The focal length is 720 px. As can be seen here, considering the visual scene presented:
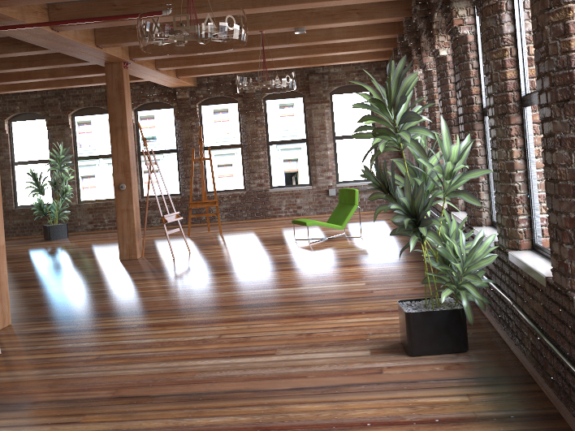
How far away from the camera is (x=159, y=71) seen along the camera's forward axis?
41.9ft

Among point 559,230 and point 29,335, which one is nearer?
point 559,230

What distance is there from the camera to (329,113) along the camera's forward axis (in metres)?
15.7

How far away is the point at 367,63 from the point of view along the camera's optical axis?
50.6ft

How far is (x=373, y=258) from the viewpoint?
31.2ft

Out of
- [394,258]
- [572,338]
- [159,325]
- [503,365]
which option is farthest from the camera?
[394,258]

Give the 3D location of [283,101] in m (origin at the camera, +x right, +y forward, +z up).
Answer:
(-0.10, 15.91, 2.53)

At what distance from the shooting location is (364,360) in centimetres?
509

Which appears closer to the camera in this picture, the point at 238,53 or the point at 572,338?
the point at 572,338

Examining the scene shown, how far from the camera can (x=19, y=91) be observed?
14433mm

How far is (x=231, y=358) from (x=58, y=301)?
142 inches

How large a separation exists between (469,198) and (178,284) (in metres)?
4.84

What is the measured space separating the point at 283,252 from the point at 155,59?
433 centimetres

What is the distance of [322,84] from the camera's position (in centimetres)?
1557

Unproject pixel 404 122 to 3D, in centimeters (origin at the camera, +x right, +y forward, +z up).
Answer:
(79, 481, 62)

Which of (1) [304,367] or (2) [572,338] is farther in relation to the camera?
(1) [304,367]

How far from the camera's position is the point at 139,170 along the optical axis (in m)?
16.3

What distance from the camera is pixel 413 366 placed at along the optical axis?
4.87 metres

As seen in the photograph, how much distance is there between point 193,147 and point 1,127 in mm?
4449

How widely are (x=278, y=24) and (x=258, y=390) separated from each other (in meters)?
5.93

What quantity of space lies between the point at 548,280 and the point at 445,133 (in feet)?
4.23

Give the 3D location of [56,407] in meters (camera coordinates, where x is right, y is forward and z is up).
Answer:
(-1.44, 4.67, -1.20)

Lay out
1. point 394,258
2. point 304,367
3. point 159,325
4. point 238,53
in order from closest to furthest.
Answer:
point 304,367 → point 159,325 → point 394,258 → point 238,53
